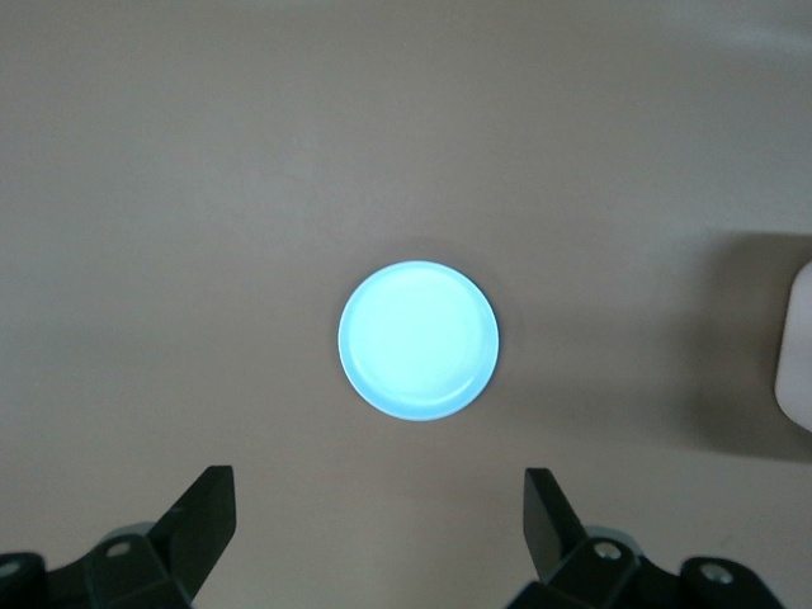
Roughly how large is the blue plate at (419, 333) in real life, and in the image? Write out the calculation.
Actual size: about 18.6 cm
Opposite edges: (418, 261), (418, 420)
Size in pixels = 420 - 261 = 159 px
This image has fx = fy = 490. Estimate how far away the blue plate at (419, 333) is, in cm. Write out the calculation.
Distance from the camera = focal length * actual size / size in pixels = 490 * 18.6 / 159 = 57.3 cm
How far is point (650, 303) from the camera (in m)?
0.56
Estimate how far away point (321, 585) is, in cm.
63.0
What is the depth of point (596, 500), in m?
0.59
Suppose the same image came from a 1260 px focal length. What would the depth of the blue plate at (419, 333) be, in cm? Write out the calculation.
Distance from the camera = focal length * actual size / size in pixels = 1260 * 18.6 / 159 = 147.4 cm
